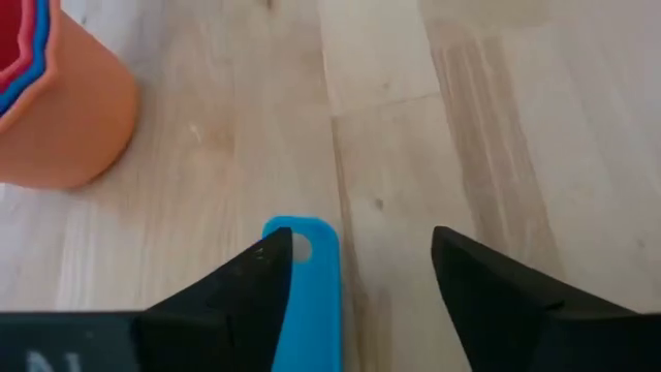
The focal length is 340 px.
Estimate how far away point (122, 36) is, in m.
0.196
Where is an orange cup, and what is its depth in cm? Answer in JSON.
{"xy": [67, 123], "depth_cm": 13.7}
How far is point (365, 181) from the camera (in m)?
0.131
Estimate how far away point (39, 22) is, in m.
0.125
